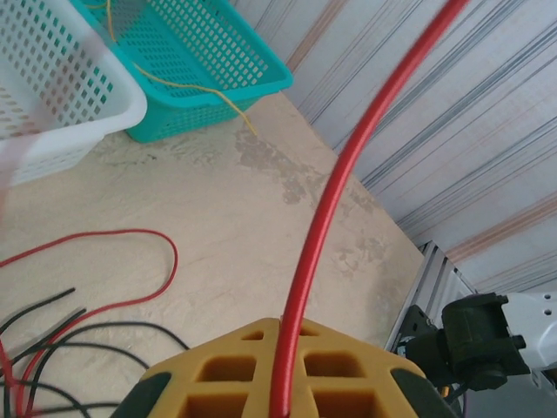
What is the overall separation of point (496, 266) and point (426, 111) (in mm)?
332

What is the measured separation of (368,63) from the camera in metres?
0.648

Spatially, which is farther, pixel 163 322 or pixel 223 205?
pixel 223 205

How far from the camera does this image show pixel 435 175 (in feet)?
2.147

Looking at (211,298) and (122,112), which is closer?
(122,112)

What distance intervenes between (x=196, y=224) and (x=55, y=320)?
0.546ft

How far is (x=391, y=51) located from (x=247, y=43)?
27.9 centimetres

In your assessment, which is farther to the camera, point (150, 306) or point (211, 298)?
point (211, 298)

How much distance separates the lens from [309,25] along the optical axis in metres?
0.681

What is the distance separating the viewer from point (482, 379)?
0.349m

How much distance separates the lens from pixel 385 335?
466 mm

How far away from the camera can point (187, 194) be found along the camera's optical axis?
40.7 cm

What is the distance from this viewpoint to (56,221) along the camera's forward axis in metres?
0.304

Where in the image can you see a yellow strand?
(217, 91)

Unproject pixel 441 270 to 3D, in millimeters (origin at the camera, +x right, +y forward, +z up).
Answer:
(325, 657, -124)

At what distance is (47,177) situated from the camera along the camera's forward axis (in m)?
0.321

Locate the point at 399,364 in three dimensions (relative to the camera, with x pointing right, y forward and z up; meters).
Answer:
(0.024, 0.064, -0.030)

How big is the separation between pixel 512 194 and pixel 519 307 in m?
0.323

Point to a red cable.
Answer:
(347,166)
